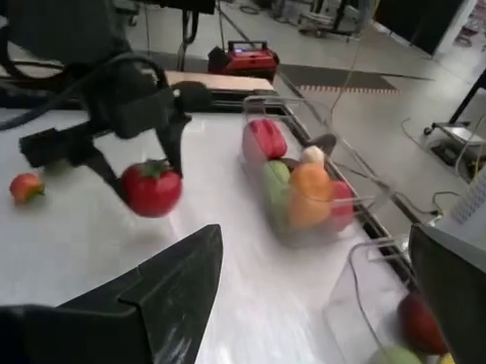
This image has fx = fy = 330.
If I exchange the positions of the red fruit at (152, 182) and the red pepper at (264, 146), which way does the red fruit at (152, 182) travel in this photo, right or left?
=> right
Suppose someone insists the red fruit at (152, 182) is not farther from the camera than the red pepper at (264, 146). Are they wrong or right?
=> right
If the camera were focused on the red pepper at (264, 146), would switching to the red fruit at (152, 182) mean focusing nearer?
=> yes
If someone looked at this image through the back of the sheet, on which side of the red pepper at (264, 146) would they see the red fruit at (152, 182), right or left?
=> right
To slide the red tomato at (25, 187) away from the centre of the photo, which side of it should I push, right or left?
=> right
